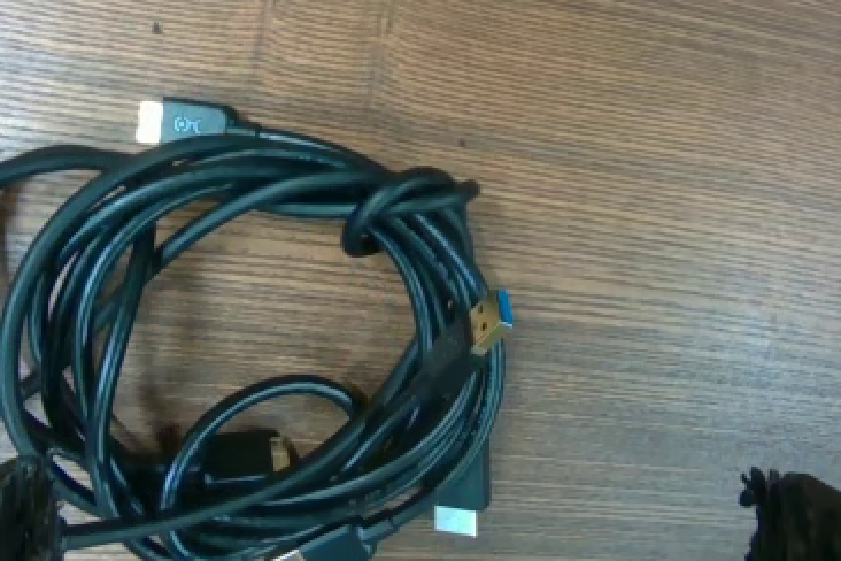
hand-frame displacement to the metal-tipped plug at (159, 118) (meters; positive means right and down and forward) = -0.078, -0.007, 0.145
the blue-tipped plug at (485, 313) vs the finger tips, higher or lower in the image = higher
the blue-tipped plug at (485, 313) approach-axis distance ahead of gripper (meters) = 0.108
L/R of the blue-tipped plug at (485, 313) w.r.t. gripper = right
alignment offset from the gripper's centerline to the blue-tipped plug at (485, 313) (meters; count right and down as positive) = 0.018, 0.037
